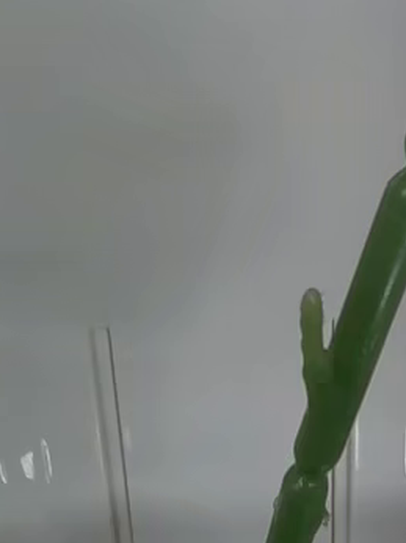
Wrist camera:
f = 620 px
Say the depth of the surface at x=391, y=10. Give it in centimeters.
approximately 13.3 cm
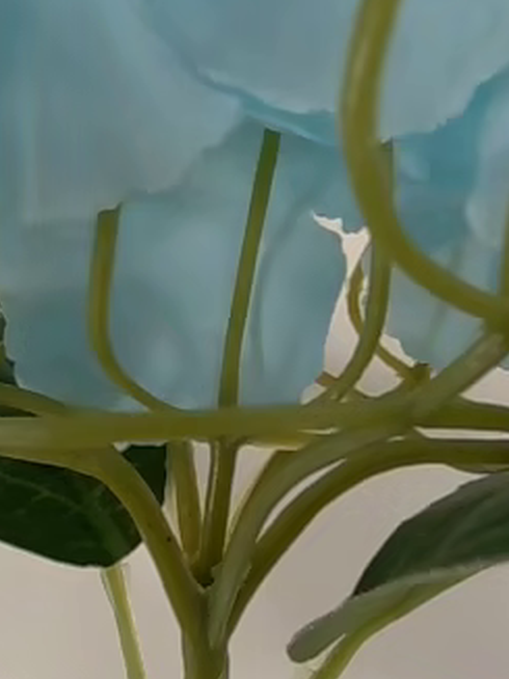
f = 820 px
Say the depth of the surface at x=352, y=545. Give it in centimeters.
approximately 21.6 cm
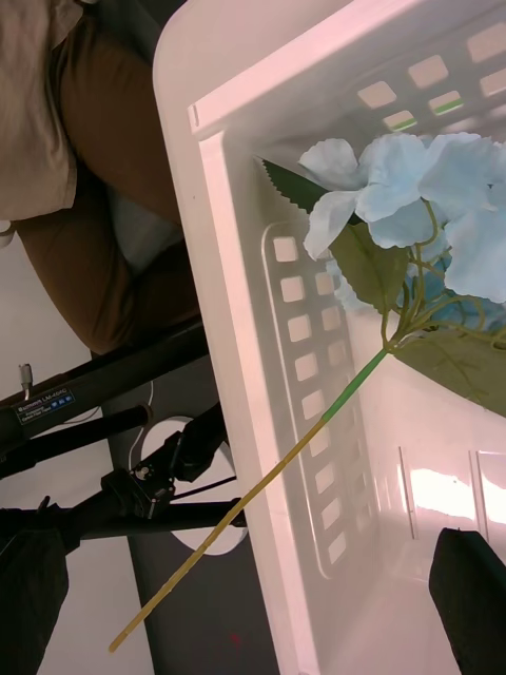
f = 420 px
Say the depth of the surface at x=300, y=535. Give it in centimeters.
approximately 25.0 cm
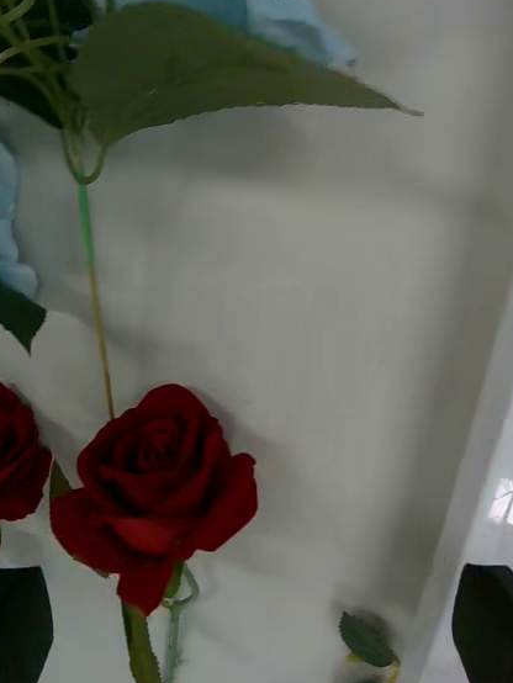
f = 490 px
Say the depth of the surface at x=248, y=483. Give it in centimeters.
approximately 22.7 cm
